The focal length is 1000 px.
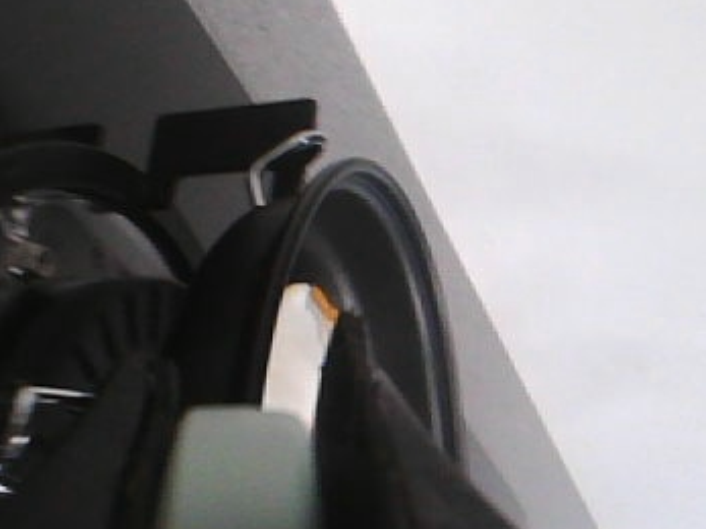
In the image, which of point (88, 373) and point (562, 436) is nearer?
point (88, 373)

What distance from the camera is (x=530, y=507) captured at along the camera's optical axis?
842 millimetres

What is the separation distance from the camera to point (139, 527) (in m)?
0.089

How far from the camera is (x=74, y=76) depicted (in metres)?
0.276

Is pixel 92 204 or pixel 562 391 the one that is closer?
pixel 92 204

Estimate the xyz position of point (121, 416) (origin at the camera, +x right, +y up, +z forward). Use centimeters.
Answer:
(-2.3, -1.5, 10.0)

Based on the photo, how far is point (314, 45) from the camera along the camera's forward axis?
0.449 metres

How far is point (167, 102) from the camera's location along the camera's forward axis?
1.059 ft

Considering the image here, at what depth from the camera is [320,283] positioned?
279mm

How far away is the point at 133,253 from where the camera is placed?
0.283m

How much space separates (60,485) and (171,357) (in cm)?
11.0

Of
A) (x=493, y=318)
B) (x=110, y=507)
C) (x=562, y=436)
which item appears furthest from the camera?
(x=562, y=436)

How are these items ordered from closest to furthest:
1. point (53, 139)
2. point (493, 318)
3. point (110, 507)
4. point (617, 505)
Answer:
1. point (110, 507)
2. point (53, 139)
3. point (493, 318)
4. point (617, 505)

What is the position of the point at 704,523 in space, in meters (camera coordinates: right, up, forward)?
(0.367, -0.271, 1.117)

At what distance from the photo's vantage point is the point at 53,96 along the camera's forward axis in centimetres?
26.8

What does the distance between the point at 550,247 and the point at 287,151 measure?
40.9 centimetres

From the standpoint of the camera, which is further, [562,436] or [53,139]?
[562,436]

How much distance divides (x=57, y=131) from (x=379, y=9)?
238mm

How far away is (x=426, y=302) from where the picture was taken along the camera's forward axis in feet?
1.010

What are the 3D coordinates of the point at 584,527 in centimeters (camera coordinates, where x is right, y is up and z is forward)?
(24.1, -27.5, 110.0)

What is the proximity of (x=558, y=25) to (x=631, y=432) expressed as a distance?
537 millimetres

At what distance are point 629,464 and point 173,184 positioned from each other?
2.622 feet

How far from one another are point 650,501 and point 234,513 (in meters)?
1.054
